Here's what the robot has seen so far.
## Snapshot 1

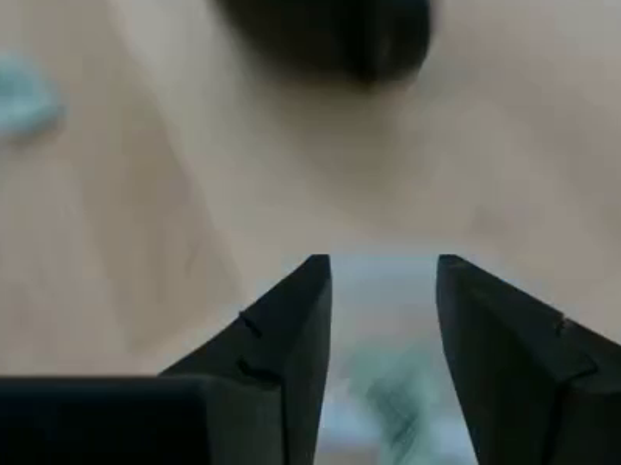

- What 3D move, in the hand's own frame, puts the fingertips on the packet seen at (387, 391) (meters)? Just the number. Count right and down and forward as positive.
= 0.009, 0.077, 0.048
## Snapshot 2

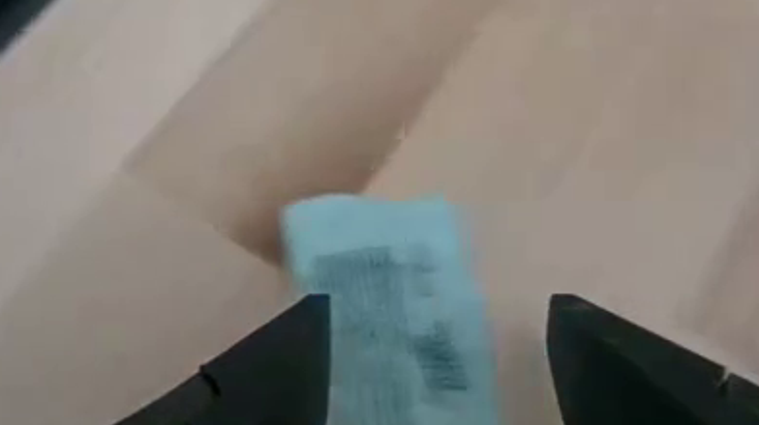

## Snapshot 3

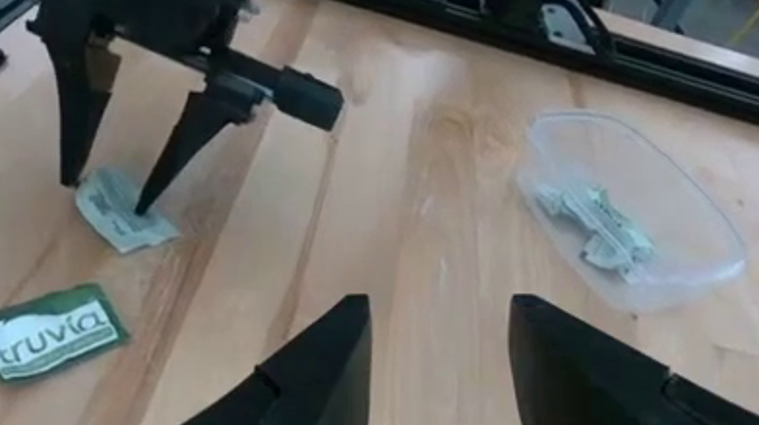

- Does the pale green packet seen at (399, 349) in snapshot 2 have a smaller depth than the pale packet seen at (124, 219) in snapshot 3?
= yep
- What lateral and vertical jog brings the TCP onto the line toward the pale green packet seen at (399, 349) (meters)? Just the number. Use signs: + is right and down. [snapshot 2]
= -0.006, 0.012
